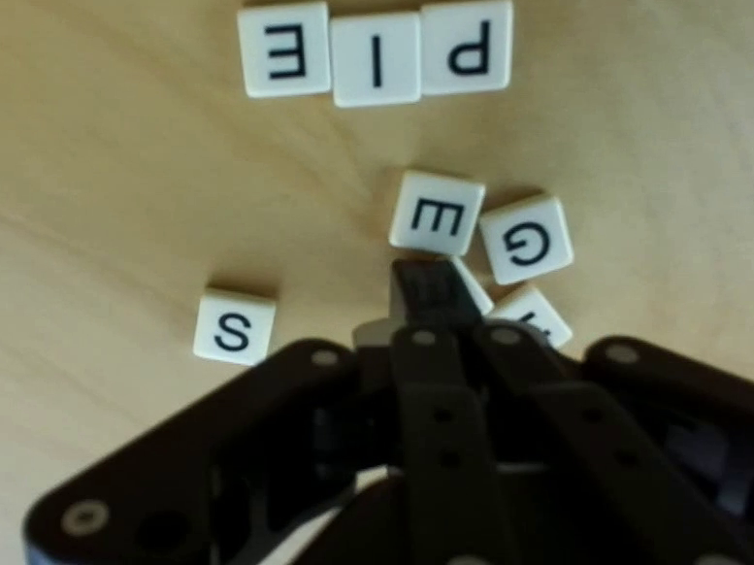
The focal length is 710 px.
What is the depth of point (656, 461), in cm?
8.8
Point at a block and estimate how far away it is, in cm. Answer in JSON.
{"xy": [283, 29], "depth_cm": 14.7}
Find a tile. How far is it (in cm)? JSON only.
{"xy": [375, 42], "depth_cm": 14.8}
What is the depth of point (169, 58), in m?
0.154
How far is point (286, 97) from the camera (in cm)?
15.7
